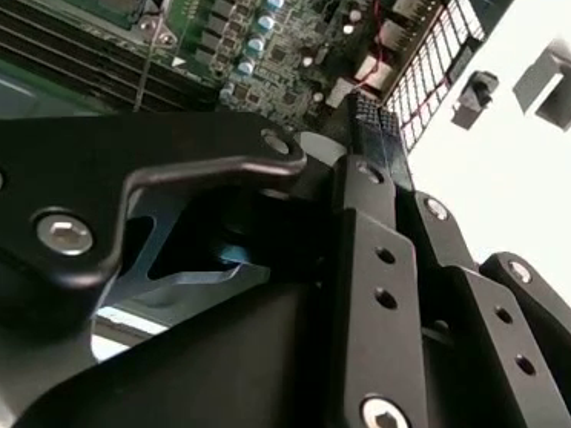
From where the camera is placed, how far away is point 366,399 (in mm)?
69

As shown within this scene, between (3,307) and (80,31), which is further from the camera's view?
(80,31)

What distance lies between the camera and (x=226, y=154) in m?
0.11

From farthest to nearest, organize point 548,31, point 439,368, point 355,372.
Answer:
point 548,31 > point 439,368 > point 355,372

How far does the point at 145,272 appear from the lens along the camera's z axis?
103mm

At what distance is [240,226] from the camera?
0.12m

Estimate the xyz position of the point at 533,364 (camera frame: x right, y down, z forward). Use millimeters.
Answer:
(38, 23, 91)

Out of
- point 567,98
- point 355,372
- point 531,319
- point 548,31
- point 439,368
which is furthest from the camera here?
point 567,98

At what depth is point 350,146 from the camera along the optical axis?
0.15 metres

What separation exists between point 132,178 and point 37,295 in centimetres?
2.5

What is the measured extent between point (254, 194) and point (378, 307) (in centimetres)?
3.9

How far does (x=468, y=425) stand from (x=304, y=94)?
292mm

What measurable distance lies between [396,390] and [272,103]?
0.30m

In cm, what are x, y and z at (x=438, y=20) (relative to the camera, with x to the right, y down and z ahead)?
(7.3, -9.1, 28.9)

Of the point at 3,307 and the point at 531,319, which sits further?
the point at 531,319

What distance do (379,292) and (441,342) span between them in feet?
0.06

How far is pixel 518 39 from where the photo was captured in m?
0.18

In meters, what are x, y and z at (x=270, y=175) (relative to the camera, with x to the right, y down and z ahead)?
(-0.003, -0.007, 0.113)

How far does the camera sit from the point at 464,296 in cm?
10.2

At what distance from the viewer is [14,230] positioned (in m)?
0.07

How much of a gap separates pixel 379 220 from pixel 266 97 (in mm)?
261

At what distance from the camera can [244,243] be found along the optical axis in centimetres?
11.6

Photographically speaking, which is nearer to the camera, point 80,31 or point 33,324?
point 33,324
